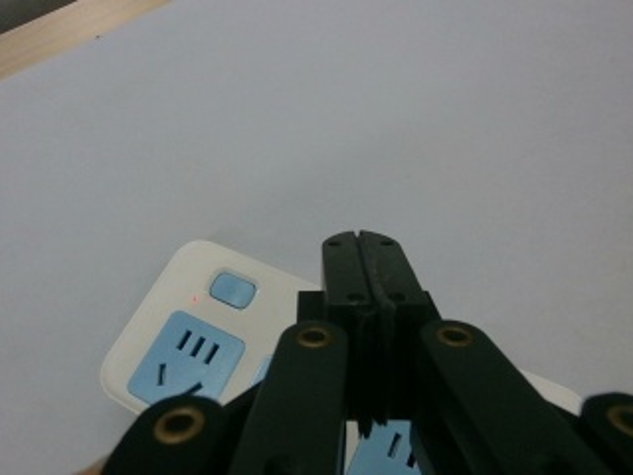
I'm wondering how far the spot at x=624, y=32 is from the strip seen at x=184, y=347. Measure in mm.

307

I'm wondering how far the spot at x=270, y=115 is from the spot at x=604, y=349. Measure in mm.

206

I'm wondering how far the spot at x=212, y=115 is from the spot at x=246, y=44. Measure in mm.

66

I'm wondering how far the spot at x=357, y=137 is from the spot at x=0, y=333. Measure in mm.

205

